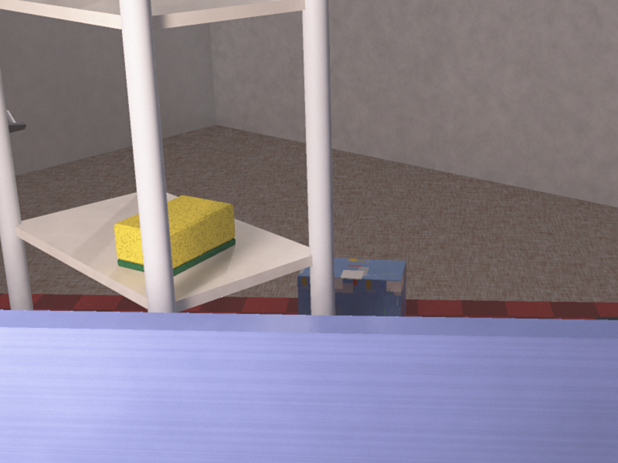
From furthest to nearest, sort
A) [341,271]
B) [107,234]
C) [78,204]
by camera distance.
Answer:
[78,204] → [341,271] → [107,234]

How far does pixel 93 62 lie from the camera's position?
14.799 ft

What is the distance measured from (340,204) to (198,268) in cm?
301.1

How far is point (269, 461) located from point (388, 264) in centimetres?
73.5

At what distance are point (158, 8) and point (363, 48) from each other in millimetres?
3694

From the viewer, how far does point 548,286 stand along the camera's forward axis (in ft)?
9.78

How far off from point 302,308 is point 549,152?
9.303 ft

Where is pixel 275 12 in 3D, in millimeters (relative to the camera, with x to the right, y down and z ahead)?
(-26, -169, 737)

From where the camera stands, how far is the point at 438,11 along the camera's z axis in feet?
13.12

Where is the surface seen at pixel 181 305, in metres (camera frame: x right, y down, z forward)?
(-0.099, 0.057, 0.745)

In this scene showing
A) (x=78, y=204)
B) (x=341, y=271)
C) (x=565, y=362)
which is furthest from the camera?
(x=78, y=204)

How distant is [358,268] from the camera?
118.8cm

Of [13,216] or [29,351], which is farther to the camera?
[13,216]

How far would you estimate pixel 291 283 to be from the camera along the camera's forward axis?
10.041ft

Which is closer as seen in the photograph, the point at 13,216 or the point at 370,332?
the point at 370,332

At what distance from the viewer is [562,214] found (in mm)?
3616

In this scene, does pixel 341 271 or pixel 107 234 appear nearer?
pixel 107 234

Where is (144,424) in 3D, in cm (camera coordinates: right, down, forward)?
(-8.2, 9.6, 47.8)

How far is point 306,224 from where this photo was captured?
3.59 m

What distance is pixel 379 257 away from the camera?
325.5cm

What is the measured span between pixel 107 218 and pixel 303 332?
1.713 feet

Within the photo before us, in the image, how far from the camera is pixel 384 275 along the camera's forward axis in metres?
1.17

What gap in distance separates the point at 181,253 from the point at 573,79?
10.307ft
